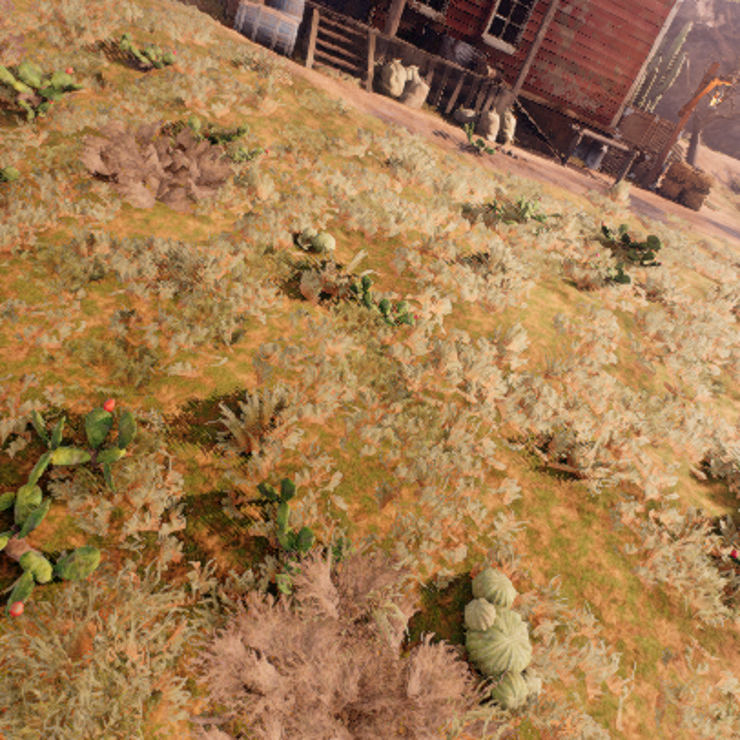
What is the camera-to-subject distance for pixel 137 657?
2917 mm

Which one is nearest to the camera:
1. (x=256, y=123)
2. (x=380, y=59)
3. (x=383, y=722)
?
(x=383, y=722)

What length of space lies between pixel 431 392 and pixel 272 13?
8.28 m

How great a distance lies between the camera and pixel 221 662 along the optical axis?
2767mm

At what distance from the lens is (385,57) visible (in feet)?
39.1

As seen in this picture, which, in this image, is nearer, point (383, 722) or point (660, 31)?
point (383, 722)

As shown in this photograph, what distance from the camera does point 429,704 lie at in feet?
10.1

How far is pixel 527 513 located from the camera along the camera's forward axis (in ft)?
14.4

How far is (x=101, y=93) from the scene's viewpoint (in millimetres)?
6774

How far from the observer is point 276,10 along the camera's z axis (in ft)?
33.9

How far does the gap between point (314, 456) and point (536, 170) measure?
882 cm

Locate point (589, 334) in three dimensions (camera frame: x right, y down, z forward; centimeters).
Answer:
(236, -39, 616)

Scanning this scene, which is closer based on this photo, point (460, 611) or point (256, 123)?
point (460, 611)

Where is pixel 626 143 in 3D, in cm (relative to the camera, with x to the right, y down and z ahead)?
(718, -637, 1582)

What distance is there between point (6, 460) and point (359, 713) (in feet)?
8.07

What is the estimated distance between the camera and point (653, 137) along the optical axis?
15.9 m

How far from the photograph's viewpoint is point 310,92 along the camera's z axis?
862cm

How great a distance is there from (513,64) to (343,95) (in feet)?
23.3

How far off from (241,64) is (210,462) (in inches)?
265

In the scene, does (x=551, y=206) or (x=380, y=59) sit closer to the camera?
(x=551, y=206)

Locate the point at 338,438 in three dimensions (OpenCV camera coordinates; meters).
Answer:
(-0.23, 0.50, 4.37)

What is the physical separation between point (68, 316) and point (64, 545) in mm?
1873

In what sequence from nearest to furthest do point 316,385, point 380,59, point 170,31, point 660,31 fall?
point 316,385 < point 170,31 < point 380,59 < point 660,31
